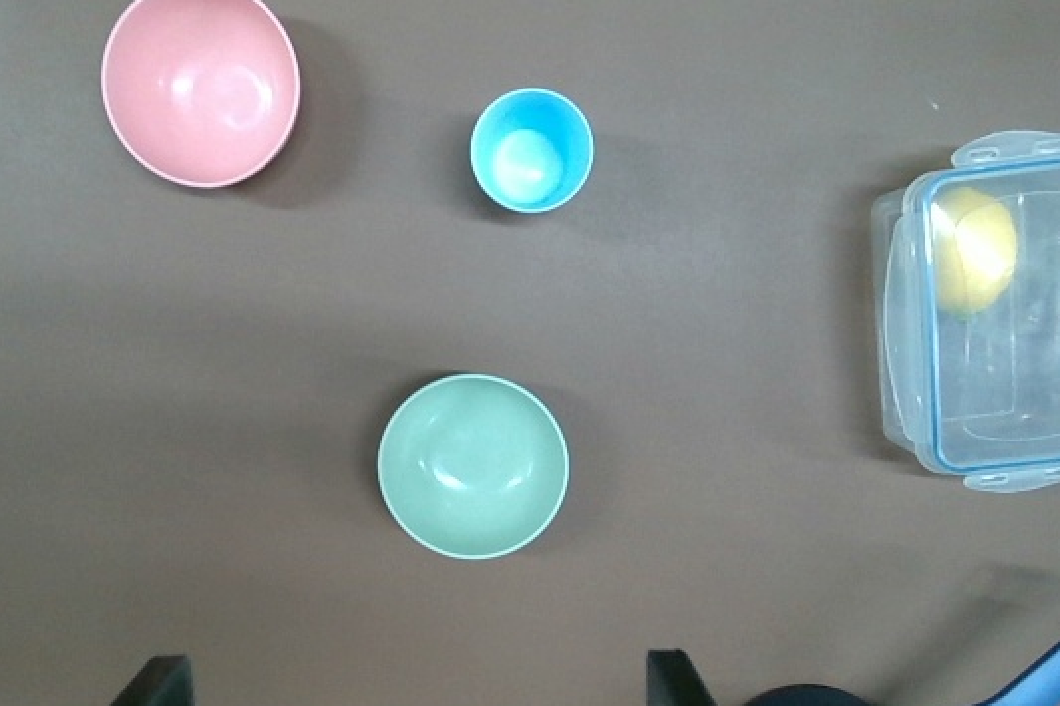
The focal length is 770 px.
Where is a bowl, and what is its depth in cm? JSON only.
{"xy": [201, 78], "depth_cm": 55.2}
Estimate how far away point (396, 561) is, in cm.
61.0
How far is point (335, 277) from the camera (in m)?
0.579
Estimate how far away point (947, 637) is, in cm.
59.8
